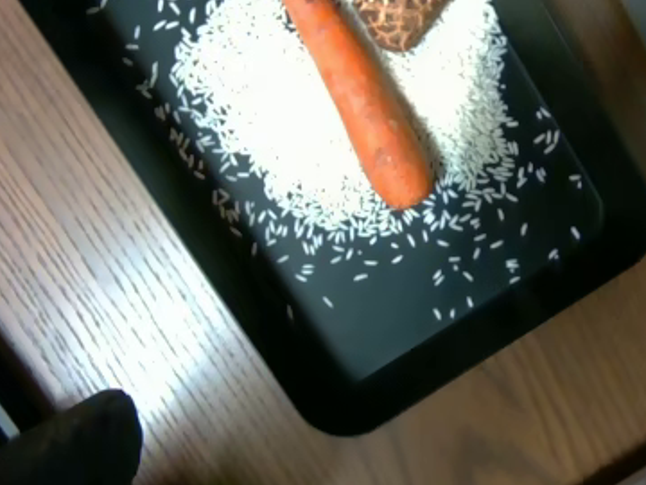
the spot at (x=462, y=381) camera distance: 12 in
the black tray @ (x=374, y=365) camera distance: 12 in
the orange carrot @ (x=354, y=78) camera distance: 10 in
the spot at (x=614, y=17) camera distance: 11 in
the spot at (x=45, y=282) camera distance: 12 in
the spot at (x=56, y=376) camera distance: 13 in
